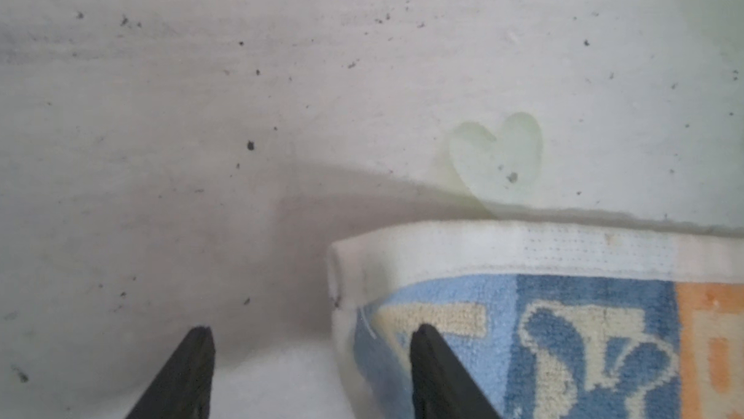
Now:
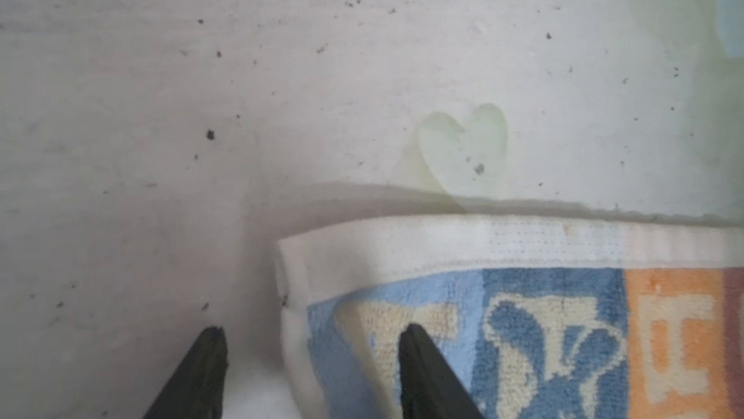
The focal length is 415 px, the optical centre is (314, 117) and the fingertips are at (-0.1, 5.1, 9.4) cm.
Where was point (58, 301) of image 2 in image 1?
[121, 291]
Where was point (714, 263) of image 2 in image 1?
out of view
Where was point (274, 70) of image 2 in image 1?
[308, 85]
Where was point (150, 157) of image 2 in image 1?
[198, 165]
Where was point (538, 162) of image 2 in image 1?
[576, 170]
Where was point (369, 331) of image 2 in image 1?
[400, 330]
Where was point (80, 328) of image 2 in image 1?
[139, 316]
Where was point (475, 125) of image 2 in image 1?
[508, 133]
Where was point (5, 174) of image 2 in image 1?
[78, 180]
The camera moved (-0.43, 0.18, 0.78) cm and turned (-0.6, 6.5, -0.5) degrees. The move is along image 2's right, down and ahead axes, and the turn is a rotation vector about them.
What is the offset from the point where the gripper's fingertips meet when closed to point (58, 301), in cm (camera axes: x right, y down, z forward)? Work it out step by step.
In image 1: (121, 291)
Lens distortion: small
With the camera's turn undone = (121, 291) rotated by (0.6, -6.5, 0.5) degrees = (60, 295)
Disparity in y = 295 - 301 = -6 px, too small to triangulate
Estimated depth ≈ 8.8 cm
Right of the camera ≈ -5.4 cm
Down from the camera ≈ 3.7 cm
Offset = (right, down, depth) - fingertips = (-5.4, 3.7, 8.8) - (-0.1, 5.1, 9.4) = (-5.3, -1.4, -0.6) cm
Between the fingers? no
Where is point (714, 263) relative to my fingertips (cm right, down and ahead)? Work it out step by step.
In image 1: out of view, so can't triangulate
Estimated depth ≈ 16.2 cm
Right of the camera ≈ 15.7 cm
Down from the camera ≈ 5.4 cm
Offset = (right, down, depth) - fingertips = (15.7, 5.4, 16.2) - (-0.1, 5.1, 9.4) = (15.8, 0.3, 6.8) cm
Between the fingers? no
